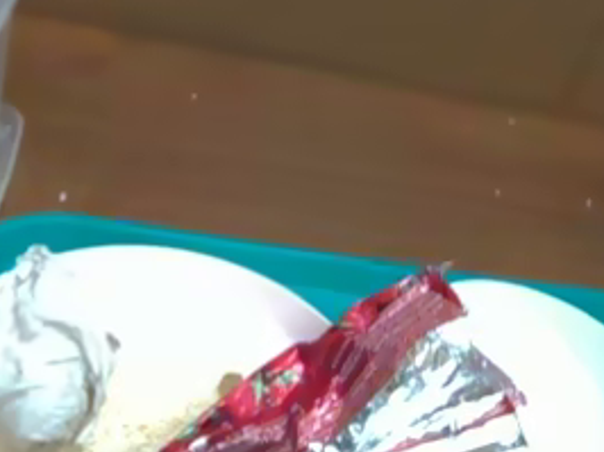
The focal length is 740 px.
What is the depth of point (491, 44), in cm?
61.7
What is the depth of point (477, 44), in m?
0.617
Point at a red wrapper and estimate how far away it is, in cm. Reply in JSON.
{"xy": [289, 409], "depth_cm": 23.9}
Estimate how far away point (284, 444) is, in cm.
23.2
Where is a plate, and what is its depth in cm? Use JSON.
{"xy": [182, 298], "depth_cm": 34.2}
